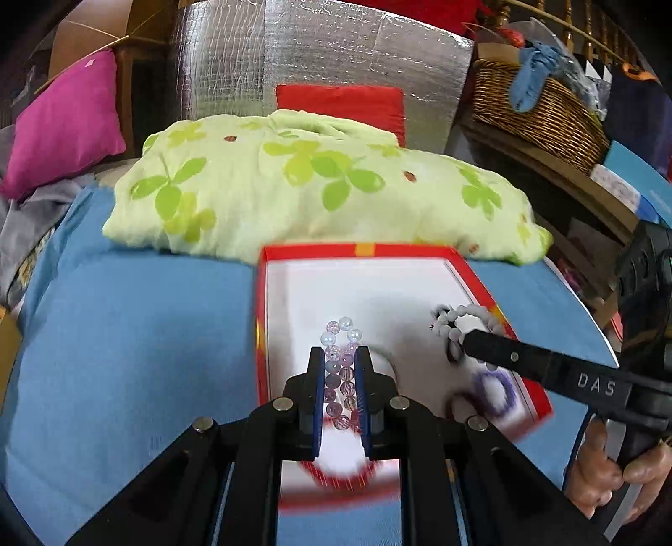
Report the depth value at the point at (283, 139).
30.1 centimeters

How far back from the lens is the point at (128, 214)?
23.0 centimeters

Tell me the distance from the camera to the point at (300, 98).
62.4 centimeters

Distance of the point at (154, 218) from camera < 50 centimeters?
yes

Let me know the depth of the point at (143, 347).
19.9 centimeters

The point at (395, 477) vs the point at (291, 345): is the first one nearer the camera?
yes

